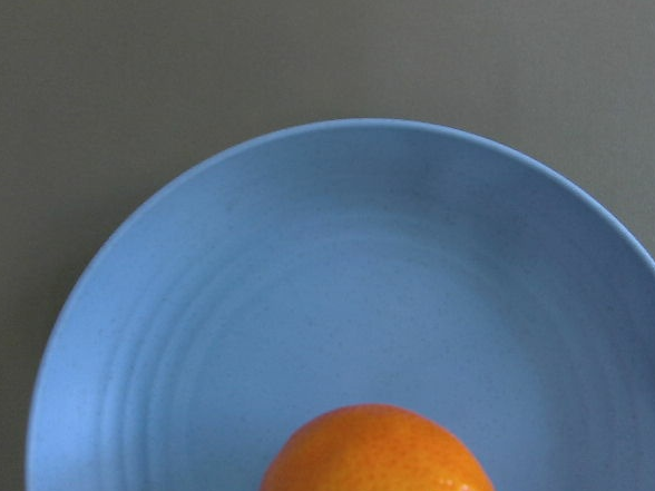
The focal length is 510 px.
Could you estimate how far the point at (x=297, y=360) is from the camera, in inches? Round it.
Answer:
Roughly 8 in.
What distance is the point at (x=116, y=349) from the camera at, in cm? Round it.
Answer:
It's 19 cm away.
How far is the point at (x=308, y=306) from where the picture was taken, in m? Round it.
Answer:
It's roughly 0.20 m from the lens.
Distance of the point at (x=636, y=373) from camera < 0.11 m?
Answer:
no
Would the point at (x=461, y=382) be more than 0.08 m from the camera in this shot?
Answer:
yes
